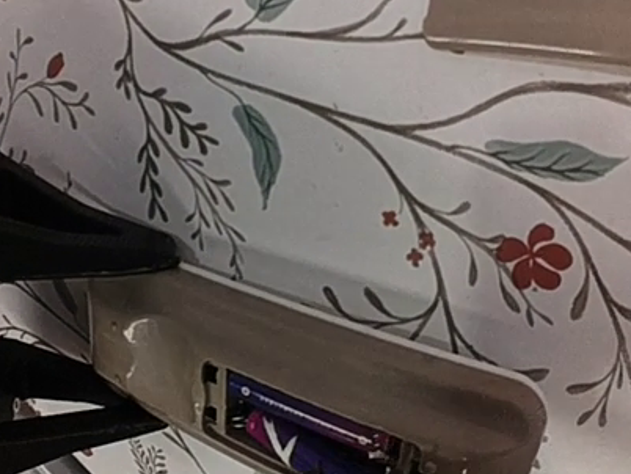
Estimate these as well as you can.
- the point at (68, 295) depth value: 19 centimeters.
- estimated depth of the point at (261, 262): 14 centimeters.
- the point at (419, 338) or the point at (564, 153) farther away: The point at (419, 338).
